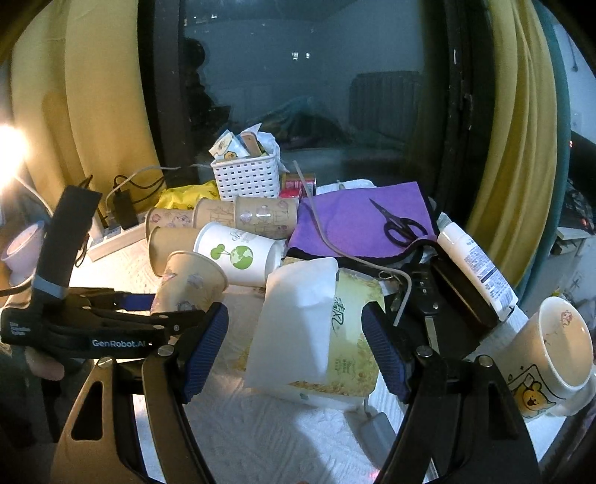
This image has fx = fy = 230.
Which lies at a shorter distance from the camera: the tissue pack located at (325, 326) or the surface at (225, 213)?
the tissue pack located at (325, 326)
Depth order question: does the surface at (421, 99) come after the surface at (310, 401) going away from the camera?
yes
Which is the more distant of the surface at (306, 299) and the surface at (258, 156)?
the surface at (258, 156)
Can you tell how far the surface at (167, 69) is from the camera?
31.4cm
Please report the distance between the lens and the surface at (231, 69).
39.1cm
